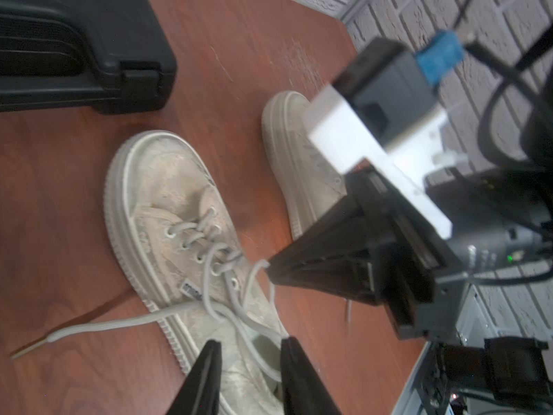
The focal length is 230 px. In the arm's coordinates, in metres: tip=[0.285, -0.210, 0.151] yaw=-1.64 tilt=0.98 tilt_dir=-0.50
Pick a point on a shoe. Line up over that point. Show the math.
Shoe: at (312, 186)
Going straight down, the gripper lands at: (183, 332)
Offset right in the image ~ 0.140 m
Offset up in the image ~ 0.148 m
Image right, in the arm's axes = (cos(yaw), sin(yaw)) = (cos(-1.64), sin(-1.64)) = (-0.069, -0.998)
Image up, in the arm's axes = (-sin(yaw), cos(yaw)) = (0.998, -0.069)
Move = offset right * image right + offset up * image up = 0.140 * (-0.069, -0.998) + 0.148 * (0.998, -0.069) = (0.138, -0.150) m
Goal = tip + move = (0.285, -0.210) + (0.138, -0.150) = (0.423, -0.360) m
Distance to move = sqrt(0.138**2 + (-0.150)**2) = 0.204 m
Lined up already (within 0.02 m)? 0.204 >= 0.02, so no
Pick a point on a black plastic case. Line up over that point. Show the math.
Black plastic case: at (15, 55)
Going straight down, the gripper lands at: (183, 332)
Offset right in the image ~ -0.143 m
Offset up in the image ~ 0.177 m
Image right, in the arm's axes = (cos(yaw), sin(yaw)) = (cos(-1.64), sin(-1.64)) = (-0.069, -0.998)
Image up, in the arm's axes = (-sin(yaw), cos(yaw)) = (0.998, -0.069)
Move = offset right * image right + offset up * image up = -0.143 * (-0.069, -0.998) + 0.177 * (0.998, -0.069) = (0.187, 0.131) m
Goal = tip + move = (0.285, -0.210) + (0.187, 0.131) = (0.472, -0.079) m
Distance to move = sqrt(0.187**2 + 0.131**2) = 0.228 m
Lined up already (within 0.02 m)? 0.228 >= 0.02, so no
